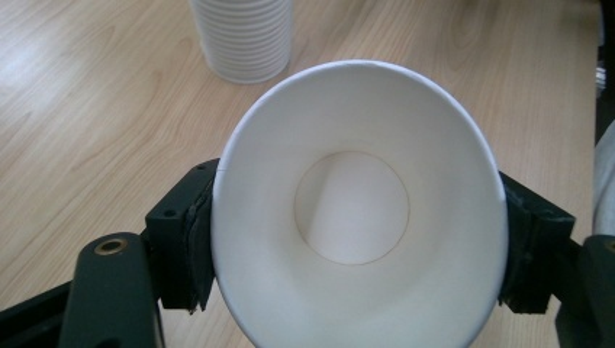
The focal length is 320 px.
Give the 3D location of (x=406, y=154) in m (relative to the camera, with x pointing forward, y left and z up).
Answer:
(0.090, -0.029, 0.005)

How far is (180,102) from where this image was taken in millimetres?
242

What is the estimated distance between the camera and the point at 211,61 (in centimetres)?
24.5

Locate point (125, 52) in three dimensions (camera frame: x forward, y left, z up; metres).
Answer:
(0.258, 0.150, 0.100)

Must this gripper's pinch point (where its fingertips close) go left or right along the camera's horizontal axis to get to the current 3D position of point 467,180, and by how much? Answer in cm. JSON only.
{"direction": "right", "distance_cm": 2.9}

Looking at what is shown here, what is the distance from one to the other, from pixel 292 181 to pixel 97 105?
0.701 feet

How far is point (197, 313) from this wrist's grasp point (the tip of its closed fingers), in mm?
126

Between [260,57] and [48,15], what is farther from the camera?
[48,15]

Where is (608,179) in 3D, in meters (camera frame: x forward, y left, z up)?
(0.249, -0.242, -0.004)

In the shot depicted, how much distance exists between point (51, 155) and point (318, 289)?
8.91 inches

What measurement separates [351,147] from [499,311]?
17.3 centimetres

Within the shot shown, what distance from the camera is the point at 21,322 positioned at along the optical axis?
0.053 m

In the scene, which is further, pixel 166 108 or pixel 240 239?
pixel 166 108

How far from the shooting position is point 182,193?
7.0cm

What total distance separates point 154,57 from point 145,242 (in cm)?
24.4

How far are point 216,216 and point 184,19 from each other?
267mm

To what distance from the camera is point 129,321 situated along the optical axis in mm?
44

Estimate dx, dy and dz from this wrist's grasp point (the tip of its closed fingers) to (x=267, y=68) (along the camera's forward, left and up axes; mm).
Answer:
(133, 41, 89)

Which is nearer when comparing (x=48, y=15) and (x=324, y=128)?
(x=324, y=128)

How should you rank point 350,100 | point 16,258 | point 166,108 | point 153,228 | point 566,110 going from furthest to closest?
point 566,110
point 166,108
point 16,258
point 350,100
point 153,228

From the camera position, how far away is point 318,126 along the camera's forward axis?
0.089 m

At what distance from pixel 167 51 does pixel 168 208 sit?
9.55 inches

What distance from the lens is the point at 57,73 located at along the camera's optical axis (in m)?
0.246

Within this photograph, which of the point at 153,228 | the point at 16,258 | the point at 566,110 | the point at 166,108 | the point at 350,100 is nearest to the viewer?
the point at 153,228

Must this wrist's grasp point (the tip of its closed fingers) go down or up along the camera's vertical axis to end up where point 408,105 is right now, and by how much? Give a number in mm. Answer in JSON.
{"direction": "up", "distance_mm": 24}

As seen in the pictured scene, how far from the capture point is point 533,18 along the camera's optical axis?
314 mm

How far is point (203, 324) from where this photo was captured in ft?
0.591
